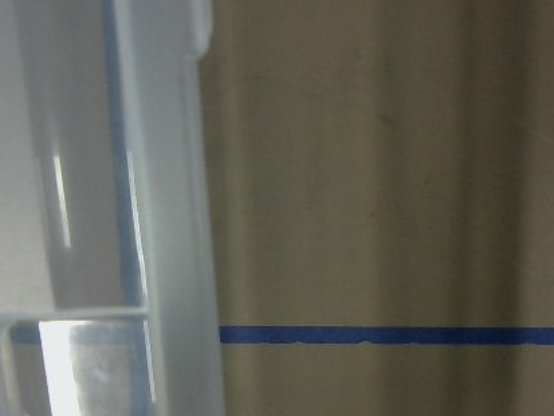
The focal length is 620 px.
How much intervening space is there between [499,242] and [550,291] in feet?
0.13

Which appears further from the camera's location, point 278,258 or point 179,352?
point 278,258

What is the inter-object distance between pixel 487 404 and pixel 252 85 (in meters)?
0.21

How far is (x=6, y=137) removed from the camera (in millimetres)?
315

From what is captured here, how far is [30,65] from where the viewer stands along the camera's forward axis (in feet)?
1.00

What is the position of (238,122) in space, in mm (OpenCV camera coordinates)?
(-19, -42, 308)

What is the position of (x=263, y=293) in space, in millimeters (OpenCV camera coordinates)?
(-7, 44, 326)

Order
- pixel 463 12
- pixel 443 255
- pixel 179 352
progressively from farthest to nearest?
1. pixel 443 255
2. pixel 463 12
3. pixel 179 352

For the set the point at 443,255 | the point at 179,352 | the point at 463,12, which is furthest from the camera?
the point at 443,255

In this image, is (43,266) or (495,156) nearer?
(495,156)

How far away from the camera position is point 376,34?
0.30 m

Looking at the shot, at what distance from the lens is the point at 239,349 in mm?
333

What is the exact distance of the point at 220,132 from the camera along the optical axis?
12.18 inches

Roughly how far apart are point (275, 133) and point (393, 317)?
0.11m

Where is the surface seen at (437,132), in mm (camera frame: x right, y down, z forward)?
(79, -37, 304)

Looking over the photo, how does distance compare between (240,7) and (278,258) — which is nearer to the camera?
(240,7)

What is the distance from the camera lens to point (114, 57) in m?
0.30

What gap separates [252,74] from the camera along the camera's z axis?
303mm

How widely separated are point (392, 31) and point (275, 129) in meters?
0.07

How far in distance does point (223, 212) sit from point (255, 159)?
32mm

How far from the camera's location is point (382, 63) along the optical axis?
29.8cm

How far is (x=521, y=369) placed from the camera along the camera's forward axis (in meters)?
0.33

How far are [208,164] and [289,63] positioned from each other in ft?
0.21
